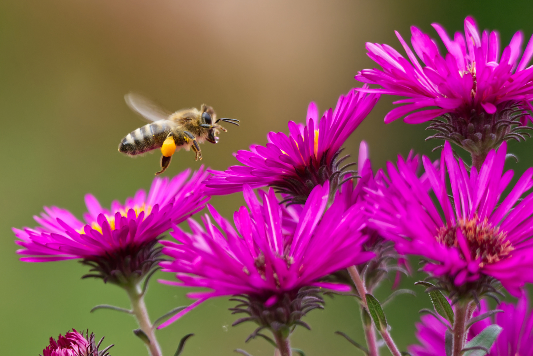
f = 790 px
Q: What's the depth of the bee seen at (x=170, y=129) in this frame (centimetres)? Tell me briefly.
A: In camera coordinates, the bee seen at (x=170, y=129) has a depth of 10.1 centimetres.
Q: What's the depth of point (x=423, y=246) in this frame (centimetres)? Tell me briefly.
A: In camera coordinates, point (x=423, y=246) has a depth of 6.1 centimetres.
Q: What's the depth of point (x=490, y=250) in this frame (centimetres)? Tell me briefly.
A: In camera coordinates, point (x=490, y=250) has a depth of 7.0 centimetres.
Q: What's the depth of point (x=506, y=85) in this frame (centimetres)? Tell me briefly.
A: In camera coordinates, point (x=506, y=85) has a depth of 7.1 centimetres.
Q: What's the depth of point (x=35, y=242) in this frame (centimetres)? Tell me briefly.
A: In camera coordinates, point (x=35, y=242) has a depth of 7.7 centimetres.
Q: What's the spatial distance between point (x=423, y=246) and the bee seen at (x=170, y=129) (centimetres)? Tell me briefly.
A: As the crow flies, point (x=423, y=246) to the bee seen at (x=170, y=129) is 4.8 centimetres.
